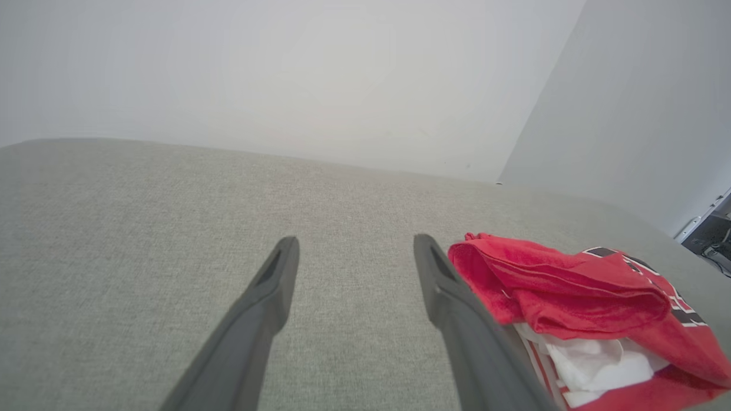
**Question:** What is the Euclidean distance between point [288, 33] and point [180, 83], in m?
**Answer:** The distance is about 0.229 metres.

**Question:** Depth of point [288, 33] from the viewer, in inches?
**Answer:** Point [288, 33] sits about 20.9 inches away.

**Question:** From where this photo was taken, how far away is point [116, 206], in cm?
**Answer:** About 25.9 centimetres.

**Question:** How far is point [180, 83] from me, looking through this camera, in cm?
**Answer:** 54.3 centimetres or so.

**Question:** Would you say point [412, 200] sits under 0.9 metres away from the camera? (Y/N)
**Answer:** Y

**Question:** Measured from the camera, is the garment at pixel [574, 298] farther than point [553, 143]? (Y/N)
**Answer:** N

